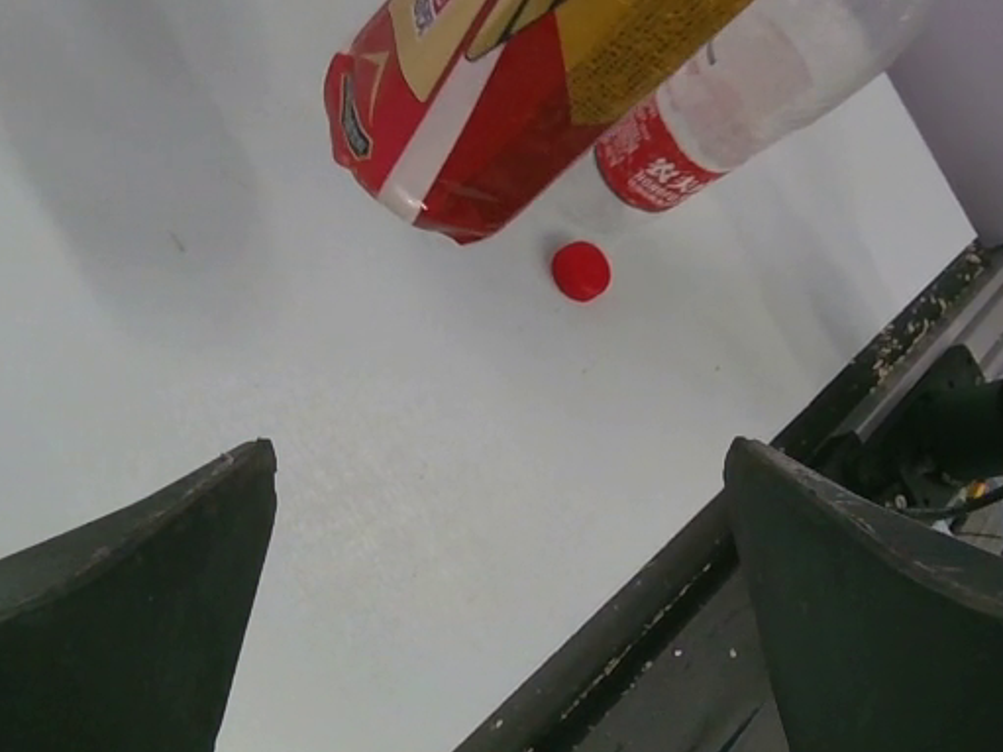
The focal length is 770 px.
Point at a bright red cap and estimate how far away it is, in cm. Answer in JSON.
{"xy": [578, 268], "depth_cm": 40.8}
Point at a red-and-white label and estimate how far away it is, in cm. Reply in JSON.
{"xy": [652, 175], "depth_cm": 37.4}
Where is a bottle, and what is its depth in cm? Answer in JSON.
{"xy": [844, 12], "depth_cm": 29.4}
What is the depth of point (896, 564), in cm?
8.5
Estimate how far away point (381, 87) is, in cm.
22.1
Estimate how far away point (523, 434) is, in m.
0.374
